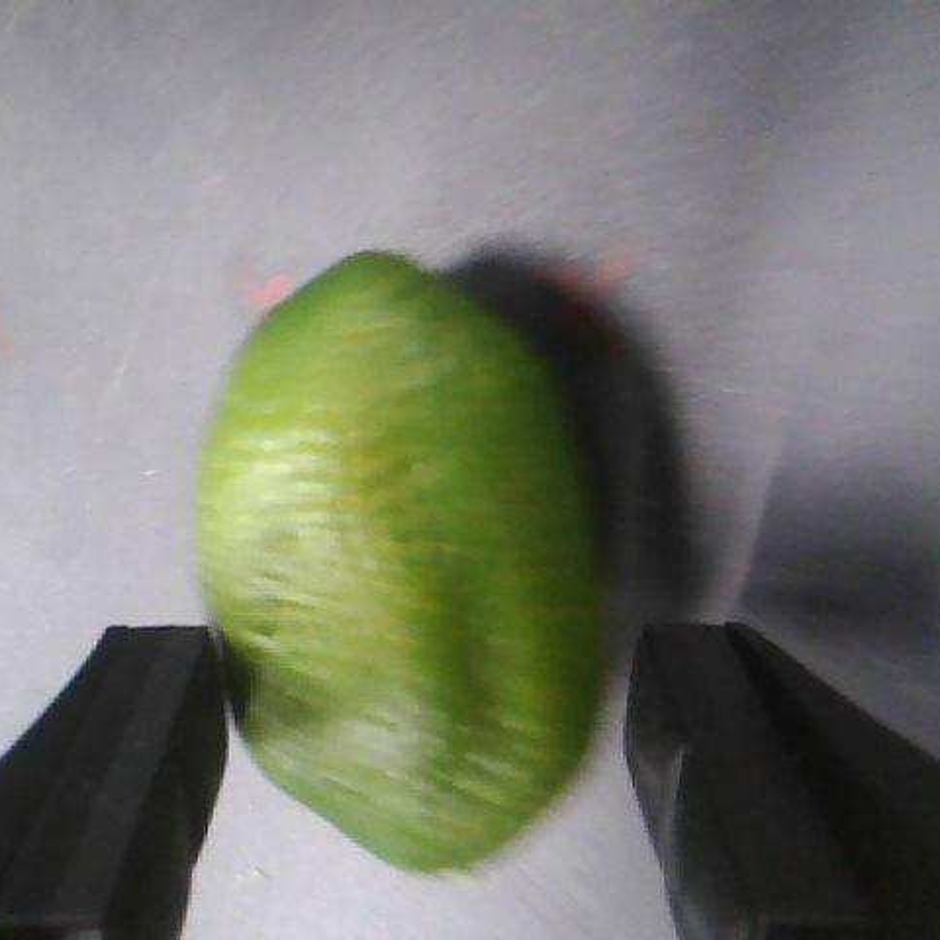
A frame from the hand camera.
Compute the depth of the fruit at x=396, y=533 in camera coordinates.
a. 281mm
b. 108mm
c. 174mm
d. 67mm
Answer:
b. 108mm
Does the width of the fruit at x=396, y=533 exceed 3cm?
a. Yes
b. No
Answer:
a. Yes
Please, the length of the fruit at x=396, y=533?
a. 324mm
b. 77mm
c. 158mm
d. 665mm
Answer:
b. 77mm
